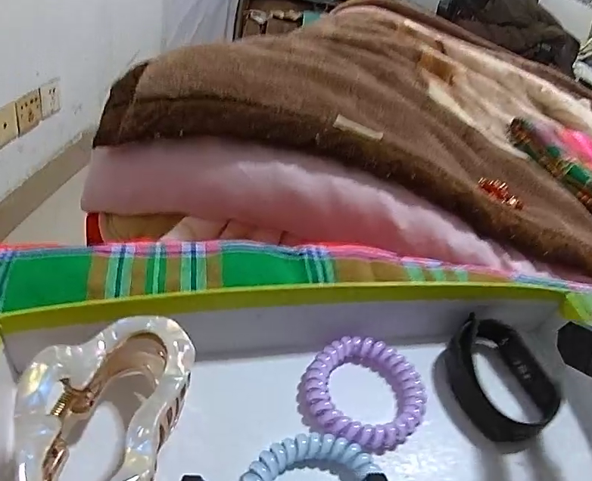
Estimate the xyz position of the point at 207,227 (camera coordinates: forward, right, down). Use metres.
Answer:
(0.381, -0.073, -0.012)

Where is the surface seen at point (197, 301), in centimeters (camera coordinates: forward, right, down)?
(17.5, -3.8, 2.3)

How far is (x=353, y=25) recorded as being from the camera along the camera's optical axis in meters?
0.830

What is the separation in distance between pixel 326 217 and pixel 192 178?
11.0 centimetres

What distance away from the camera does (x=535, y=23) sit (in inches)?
72.47

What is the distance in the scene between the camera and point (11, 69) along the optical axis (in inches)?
33.86

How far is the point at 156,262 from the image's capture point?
22.5 centimetres

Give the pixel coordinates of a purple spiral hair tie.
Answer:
[364,392]

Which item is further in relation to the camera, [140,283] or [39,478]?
[140,283]

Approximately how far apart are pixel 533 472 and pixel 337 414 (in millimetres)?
96

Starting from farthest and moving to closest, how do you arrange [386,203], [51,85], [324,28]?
[51,85] > [324,28] > [386,203]

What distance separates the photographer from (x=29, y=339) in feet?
0.517

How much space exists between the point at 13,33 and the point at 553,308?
108.2cm

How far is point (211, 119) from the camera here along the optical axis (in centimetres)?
36.2

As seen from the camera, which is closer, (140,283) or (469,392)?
(469,392)

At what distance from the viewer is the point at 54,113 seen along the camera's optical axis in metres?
1.067

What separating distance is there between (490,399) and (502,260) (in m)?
0.230

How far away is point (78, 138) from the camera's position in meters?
1.199

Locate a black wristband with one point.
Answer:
(500, 389)
